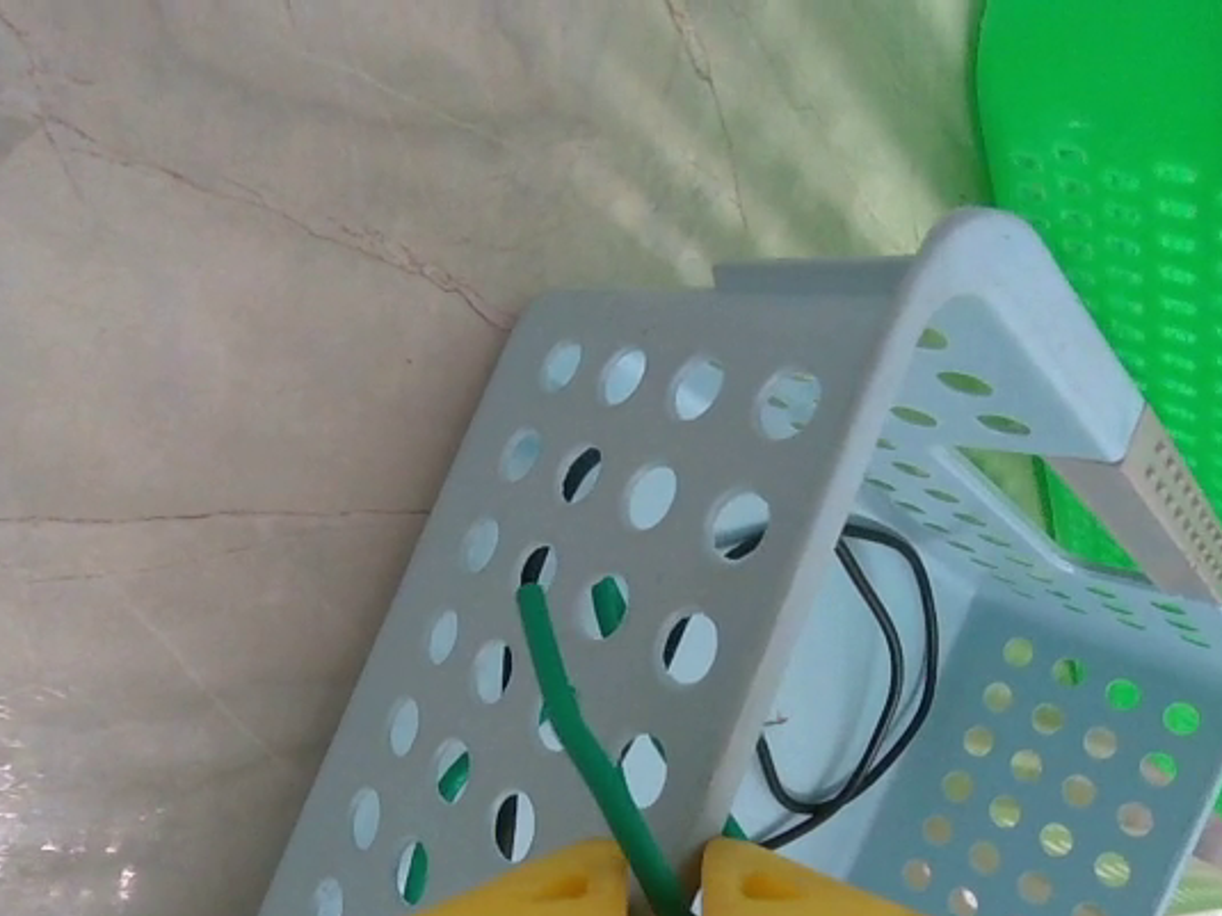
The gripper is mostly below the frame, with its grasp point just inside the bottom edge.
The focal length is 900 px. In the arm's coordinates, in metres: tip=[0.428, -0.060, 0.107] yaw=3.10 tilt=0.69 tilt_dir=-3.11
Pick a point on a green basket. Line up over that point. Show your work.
Green basket: at (1198, 149)
Where the gripper would land: (518, 766)
Error right in the image ≈ 0.136 m
Error up in the image ≈ 0.071 m
Image right, in the arm's axes = (cos(yaw), sin(yaw)) = (cos(3.10), sin(3.10)) = (-0.999, 0.042)
Image up, in the arm's axes = (-sin(yaw), cos(yaw)) = (-0.042, -0.999)
Move = error right · image right + error up · image up = 0.136 · (-0.999, 0.042) + 0.071 · (-0.042, -0.999) = (-0.139, -0.065) m
Goal = tip + move = (0.428, -0.060) + (-0.139, -0.065) = (0.289, -0.125) m
Distance to move = √((-0.139)² + (-0.065)²) = 0.153 m
Lined up before the move (within 0.02 m)? 0.153 ≥ 0.02, so no
